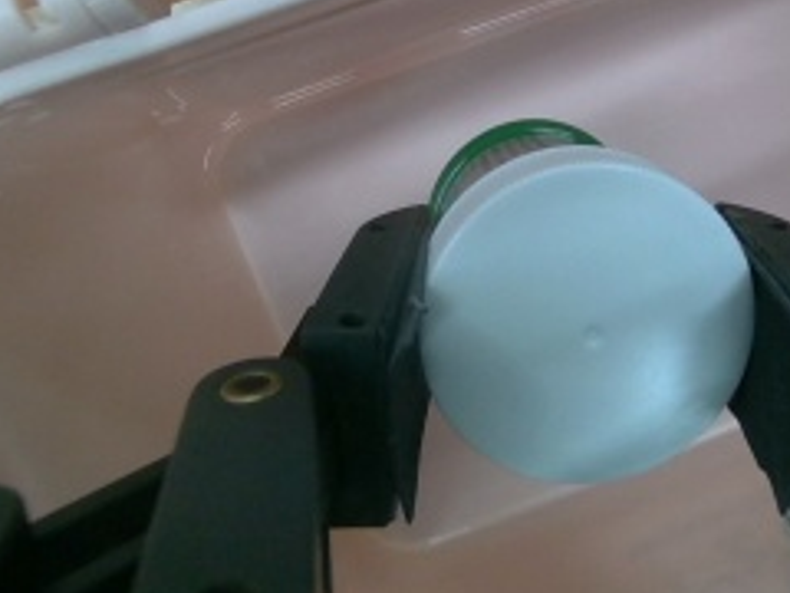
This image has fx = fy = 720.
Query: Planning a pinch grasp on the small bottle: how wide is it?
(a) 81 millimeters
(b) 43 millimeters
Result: b
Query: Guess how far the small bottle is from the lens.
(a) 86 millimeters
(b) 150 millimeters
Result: a
